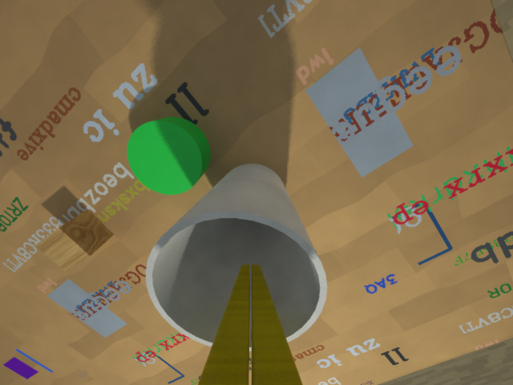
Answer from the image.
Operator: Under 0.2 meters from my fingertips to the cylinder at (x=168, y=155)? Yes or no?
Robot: yes
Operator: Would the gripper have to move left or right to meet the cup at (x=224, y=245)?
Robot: left
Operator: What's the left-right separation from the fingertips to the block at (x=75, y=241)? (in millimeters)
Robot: left: 143 millimeters
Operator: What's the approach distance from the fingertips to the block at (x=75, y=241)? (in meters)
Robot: 0.06 meters
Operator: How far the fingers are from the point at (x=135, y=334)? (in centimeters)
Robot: 25 centimeters
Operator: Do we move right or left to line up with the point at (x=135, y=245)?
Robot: left
